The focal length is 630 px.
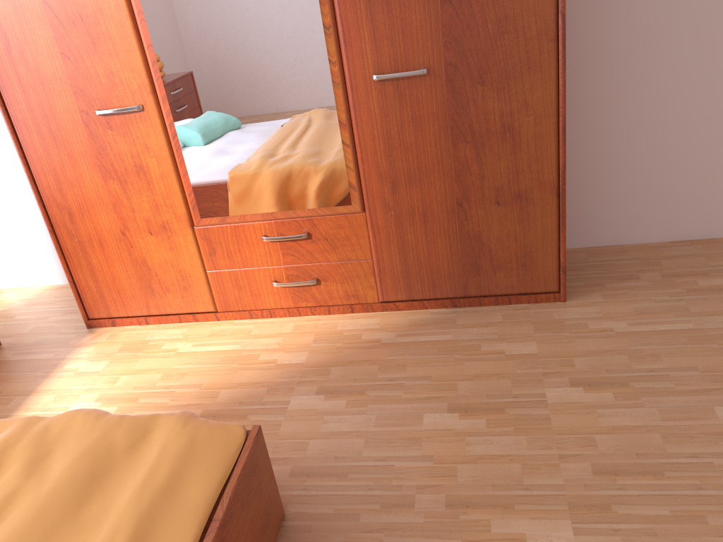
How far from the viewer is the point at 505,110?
2075 mm

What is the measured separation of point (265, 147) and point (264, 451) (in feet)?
3.76

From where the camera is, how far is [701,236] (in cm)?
265

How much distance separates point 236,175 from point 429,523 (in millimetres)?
1389

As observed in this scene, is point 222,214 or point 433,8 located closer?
point 433,8

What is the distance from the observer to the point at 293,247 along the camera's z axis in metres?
2.43

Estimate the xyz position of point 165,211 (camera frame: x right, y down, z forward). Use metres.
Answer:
(-0.76, -0.23, 2.42)

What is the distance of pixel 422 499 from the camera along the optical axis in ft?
5.29

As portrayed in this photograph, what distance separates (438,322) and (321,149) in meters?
0.77

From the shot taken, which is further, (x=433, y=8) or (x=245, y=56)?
(x=245, y=56)

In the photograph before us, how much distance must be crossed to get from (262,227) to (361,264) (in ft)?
1.34

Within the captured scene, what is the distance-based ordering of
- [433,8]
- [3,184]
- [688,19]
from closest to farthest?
1. [433,8]
2. [688,19]
3. [3,184]

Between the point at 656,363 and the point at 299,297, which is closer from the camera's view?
the point at 656,363

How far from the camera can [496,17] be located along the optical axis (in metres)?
1.95

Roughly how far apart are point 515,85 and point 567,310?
838 millimetres

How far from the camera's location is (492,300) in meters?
2.41

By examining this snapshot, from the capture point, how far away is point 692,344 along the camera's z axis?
6.63 ft

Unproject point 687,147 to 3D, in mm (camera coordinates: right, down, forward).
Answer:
(1298, -493, 2494)

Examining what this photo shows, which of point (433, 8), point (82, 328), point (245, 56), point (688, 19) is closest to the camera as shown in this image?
point (433, 8)

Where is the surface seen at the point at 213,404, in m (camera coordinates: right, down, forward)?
(-0.50, 0.45, 2.11)

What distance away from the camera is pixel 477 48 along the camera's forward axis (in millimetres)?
1999

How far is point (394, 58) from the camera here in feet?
6.72

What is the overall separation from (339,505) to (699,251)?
6.06ft
